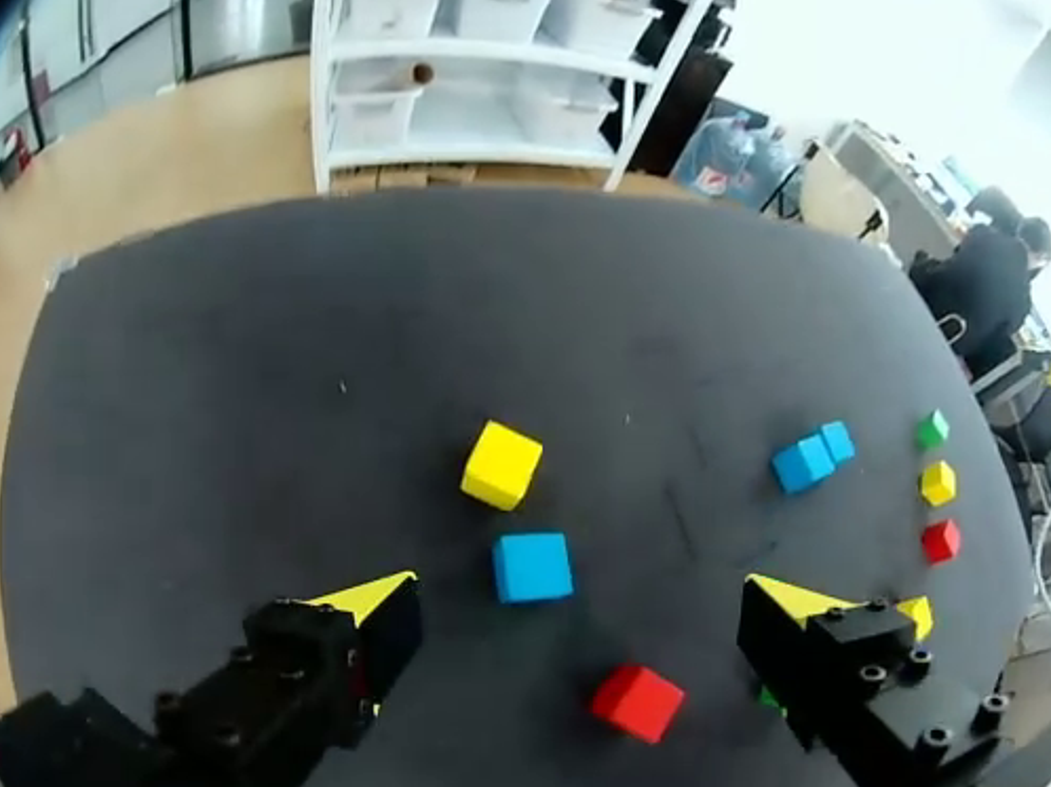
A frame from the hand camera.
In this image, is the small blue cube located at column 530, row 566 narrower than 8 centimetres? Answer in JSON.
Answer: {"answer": true}
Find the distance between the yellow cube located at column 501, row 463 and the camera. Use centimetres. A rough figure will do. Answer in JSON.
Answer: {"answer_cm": 21}
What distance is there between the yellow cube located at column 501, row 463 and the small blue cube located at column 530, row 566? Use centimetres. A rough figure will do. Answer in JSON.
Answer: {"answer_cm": 5}
